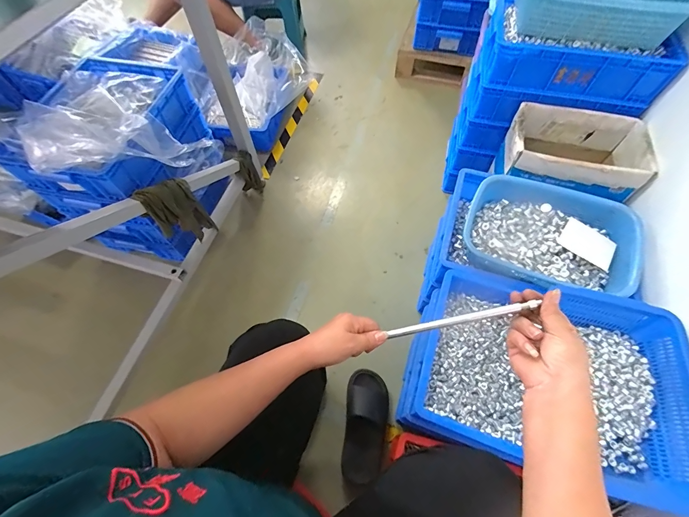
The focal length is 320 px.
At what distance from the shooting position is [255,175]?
1.08 meters

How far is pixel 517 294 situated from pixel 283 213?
2.963ft

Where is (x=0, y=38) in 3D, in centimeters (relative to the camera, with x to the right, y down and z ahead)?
(-39.1, -25.0, 36.5)

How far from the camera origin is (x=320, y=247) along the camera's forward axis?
1.11 metres

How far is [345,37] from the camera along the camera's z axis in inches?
63.30

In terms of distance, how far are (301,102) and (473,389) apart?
133.0 centimetres

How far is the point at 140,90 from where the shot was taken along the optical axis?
2.930ft

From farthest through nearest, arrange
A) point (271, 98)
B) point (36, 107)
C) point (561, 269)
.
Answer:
1. point (271, 98)
2. point (36, 107)
3. point (561, 269)

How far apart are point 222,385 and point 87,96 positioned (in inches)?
35.56

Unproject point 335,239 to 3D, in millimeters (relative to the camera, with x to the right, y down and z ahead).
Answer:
(-32, -66, 1131)

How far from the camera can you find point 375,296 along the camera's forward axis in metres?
1.01

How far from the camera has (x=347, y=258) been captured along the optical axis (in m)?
1.09

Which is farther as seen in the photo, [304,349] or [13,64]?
[13,64]

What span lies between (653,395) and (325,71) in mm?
1667

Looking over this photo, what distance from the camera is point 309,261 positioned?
3.575ft

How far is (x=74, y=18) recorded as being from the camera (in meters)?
1.33

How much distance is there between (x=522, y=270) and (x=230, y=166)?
871 mm

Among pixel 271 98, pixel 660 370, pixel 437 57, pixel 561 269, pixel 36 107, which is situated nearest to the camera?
pixel 660 370

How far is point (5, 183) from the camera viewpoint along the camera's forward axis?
1.09m

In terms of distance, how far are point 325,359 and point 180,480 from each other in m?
0.21

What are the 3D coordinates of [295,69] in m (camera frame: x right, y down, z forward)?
(-0.213, -0.819, 1.393)

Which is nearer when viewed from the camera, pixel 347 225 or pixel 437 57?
pixel 347 225

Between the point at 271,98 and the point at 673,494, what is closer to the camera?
the point at 673,494
